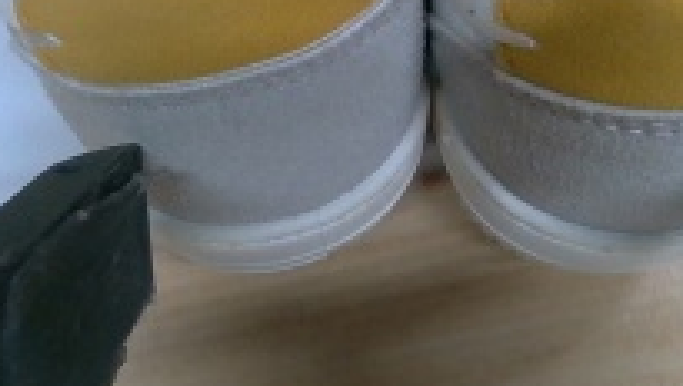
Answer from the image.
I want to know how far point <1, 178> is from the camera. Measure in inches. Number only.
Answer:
6
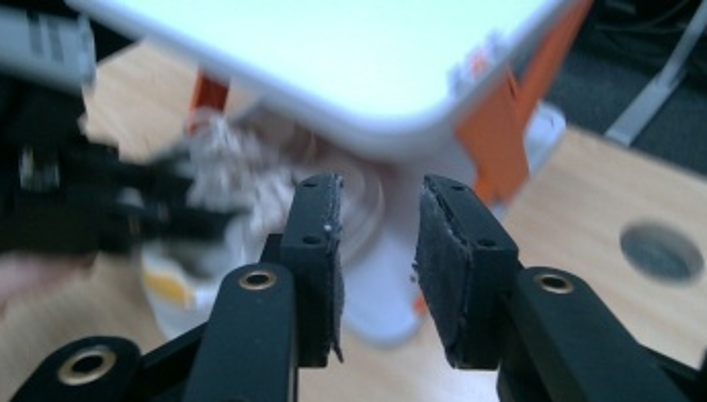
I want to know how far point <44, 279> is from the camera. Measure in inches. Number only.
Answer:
8
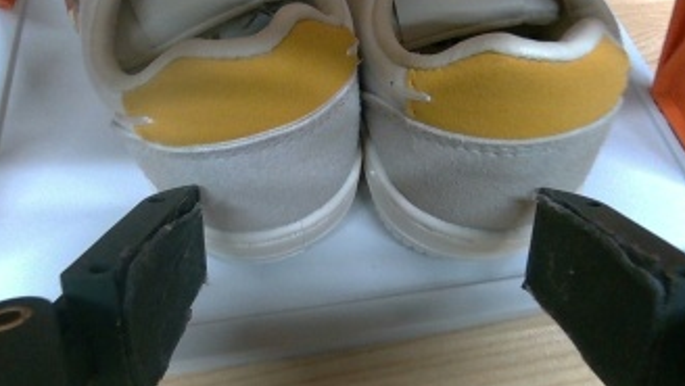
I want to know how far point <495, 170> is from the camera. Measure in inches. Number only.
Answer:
4
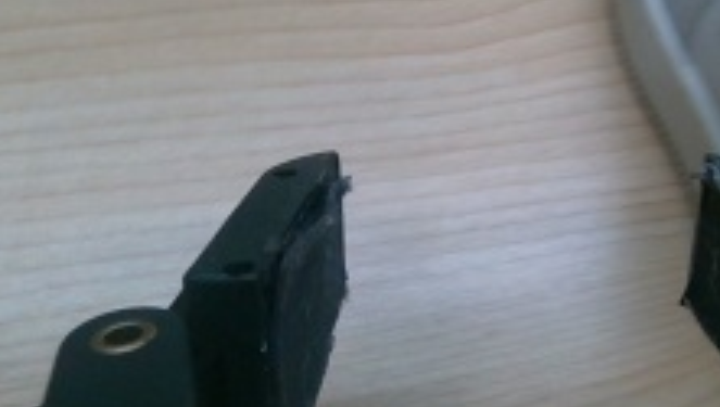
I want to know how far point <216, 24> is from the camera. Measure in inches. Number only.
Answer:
7
